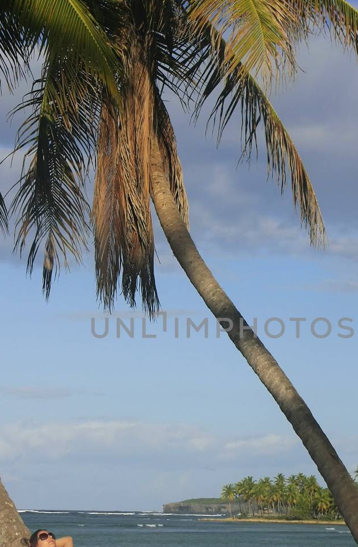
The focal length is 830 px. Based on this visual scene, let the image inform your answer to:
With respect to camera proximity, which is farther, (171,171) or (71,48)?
(171,171)

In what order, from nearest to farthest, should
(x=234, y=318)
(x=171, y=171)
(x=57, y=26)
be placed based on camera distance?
(x=57, y=26), (x=234, y=318), (x=171, y=171)

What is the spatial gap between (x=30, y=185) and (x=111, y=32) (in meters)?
1.95

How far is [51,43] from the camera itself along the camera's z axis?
23.7 feet

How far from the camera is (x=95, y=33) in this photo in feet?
22.8

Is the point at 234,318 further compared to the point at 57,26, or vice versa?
the point at 234,318

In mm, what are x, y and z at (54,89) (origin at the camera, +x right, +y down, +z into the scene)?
(-1330, -1969, 9131)

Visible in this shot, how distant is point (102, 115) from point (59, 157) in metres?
0.77

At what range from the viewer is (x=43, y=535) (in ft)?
19.9

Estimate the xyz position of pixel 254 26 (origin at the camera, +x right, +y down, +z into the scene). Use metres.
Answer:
(0.72, -2.33, 7.99)

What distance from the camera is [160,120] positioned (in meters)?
9.62

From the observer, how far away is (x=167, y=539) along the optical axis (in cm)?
7386

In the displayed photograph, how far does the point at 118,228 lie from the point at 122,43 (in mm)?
2027

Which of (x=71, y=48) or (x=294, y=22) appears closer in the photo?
(x=71, y=48)

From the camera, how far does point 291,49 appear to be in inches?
329

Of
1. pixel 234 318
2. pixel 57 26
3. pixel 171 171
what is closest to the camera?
pixel 57 26

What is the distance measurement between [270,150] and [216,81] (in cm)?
99

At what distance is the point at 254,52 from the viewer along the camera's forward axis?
7.87 meters

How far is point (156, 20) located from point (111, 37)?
53 cm

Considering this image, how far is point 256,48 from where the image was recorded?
788cm

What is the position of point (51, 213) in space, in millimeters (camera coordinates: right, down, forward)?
(-1504, -698, 9946)

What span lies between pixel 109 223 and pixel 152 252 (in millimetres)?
609

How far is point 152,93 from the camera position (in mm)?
9434
